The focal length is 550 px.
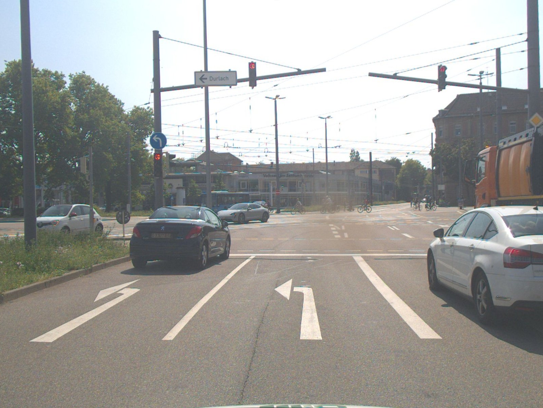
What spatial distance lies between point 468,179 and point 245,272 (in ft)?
26.9

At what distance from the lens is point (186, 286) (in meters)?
9.91

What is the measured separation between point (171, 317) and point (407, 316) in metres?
3.15

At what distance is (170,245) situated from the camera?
12.1 m

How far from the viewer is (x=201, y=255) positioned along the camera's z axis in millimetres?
12222

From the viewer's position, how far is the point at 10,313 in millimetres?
7477

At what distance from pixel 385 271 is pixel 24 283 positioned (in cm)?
715

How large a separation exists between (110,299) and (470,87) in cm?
1620

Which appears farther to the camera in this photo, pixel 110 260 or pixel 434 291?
pixel 110 260

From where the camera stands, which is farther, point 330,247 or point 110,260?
point 330,247

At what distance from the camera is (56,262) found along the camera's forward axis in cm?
1103

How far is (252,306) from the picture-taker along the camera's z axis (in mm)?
8032

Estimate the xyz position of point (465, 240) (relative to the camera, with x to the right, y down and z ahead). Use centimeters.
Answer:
(285, 51, 802)

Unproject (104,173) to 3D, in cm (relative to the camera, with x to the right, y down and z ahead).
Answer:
(-2387, -411, 7813)

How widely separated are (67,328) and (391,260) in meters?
9.79

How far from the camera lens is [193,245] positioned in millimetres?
12101

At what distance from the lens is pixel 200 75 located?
765 inches

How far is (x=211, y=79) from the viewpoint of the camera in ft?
63.8

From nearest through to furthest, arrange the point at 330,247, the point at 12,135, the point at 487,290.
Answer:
the point at 487,290 → the point at 330,247 → the point at 12,135

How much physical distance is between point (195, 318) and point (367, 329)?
2.22 metres

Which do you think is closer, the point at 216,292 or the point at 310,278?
the point at 216,292

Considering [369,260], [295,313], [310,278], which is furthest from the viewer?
[369,260]

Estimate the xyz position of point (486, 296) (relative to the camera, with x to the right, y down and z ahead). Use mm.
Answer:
(2779, 1142, 7079)
